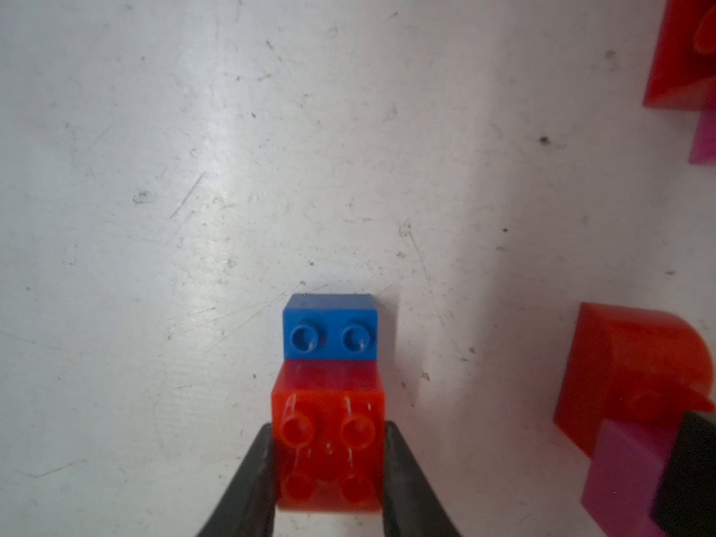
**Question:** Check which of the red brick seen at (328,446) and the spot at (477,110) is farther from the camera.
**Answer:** The spot at (477,110)

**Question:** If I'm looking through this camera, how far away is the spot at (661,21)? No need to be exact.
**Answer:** 11cm

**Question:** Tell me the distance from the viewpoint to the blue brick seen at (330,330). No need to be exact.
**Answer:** 10cm

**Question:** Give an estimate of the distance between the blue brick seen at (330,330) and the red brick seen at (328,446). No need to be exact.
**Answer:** 3cm

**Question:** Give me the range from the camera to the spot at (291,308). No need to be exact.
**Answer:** 10cm

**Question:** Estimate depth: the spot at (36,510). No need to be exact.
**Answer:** 13cm

